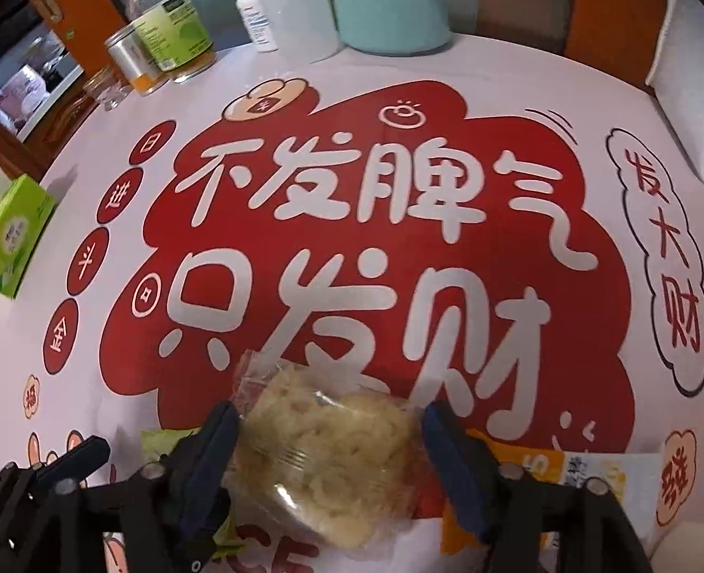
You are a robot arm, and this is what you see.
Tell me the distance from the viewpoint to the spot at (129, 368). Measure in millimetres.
About 158 mm.
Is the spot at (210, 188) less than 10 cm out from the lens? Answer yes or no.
No.
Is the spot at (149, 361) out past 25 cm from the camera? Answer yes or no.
No.
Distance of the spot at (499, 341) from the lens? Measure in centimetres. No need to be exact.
About 14 cm.
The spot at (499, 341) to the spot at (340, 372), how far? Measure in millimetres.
About 75 mm.
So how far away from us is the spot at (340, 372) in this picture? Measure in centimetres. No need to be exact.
About 14 cm.
